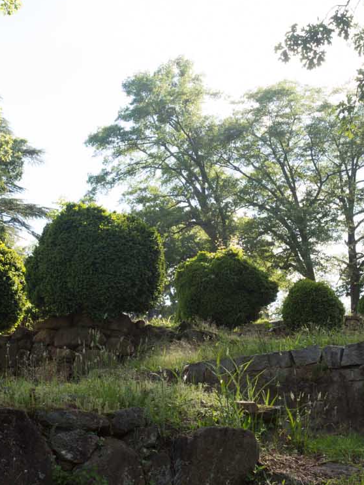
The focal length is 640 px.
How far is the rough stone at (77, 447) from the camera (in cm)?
427.0
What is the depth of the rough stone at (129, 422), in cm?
463.7
